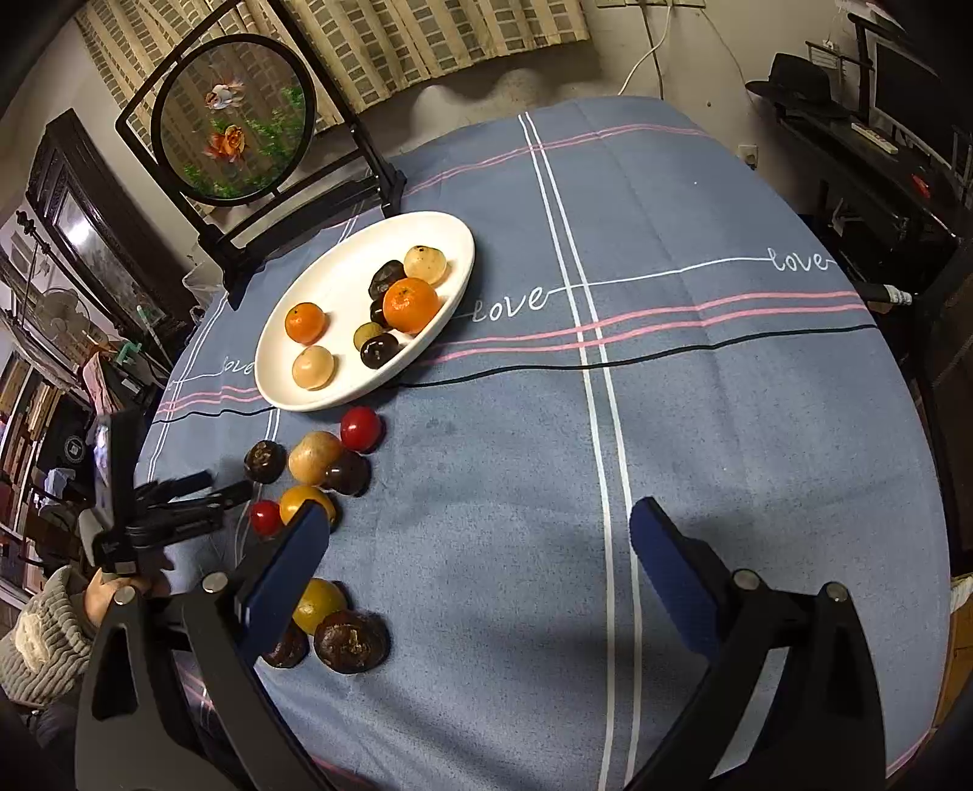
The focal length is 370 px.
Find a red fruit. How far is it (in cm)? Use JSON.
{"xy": [359, 424], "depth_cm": 26.0}
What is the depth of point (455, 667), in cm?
16.7
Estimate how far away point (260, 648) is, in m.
0.061
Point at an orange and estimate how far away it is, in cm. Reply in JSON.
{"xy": [410, 303], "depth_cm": 27.9}
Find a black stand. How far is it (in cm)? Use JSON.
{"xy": [383, 182], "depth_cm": 46.3}
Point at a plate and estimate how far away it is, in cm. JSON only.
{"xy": [335, 281], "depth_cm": 40.8}
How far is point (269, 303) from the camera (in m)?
0.475
